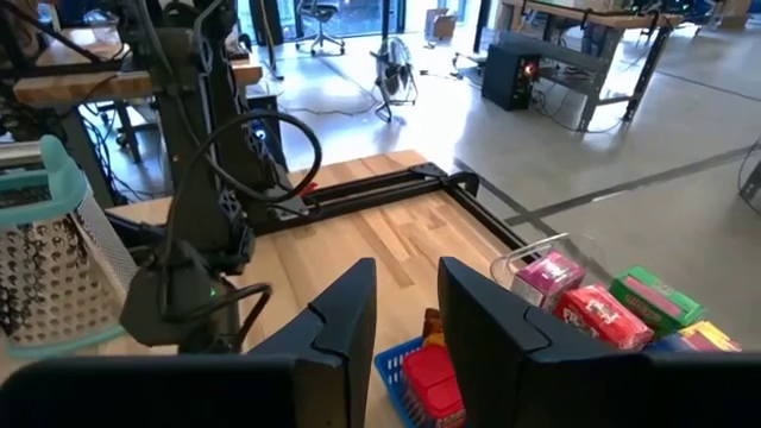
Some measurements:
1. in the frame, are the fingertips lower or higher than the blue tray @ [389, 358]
higher
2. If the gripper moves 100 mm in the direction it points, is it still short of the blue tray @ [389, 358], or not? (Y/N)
Y
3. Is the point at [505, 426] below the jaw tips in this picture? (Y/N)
Y
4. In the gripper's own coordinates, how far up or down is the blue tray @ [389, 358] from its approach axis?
down 233 mm
